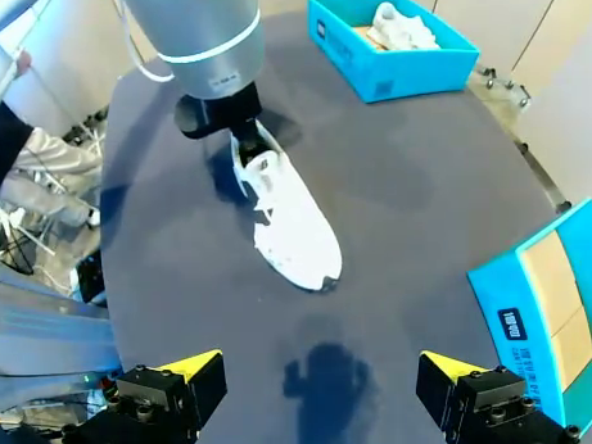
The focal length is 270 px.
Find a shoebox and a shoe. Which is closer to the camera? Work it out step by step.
Shoebox: pixel (379, 73), depth ≈ 43.9 cm
Shoe: pixel (294, 238), depth ≈ 36.8 cm
Comparison: 36.8 < 43.9
Closer: shoe
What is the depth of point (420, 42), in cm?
47.8
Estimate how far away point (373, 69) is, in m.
0.425
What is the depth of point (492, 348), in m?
0.392
